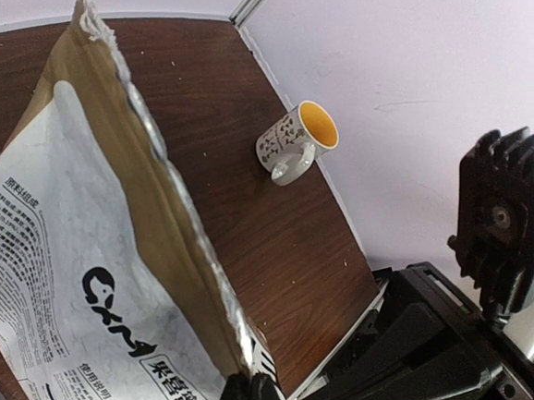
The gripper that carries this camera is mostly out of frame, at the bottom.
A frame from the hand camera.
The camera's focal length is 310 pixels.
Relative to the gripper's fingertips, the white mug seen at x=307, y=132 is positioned 8 cm right, 3 cm up and 39 cm forward.
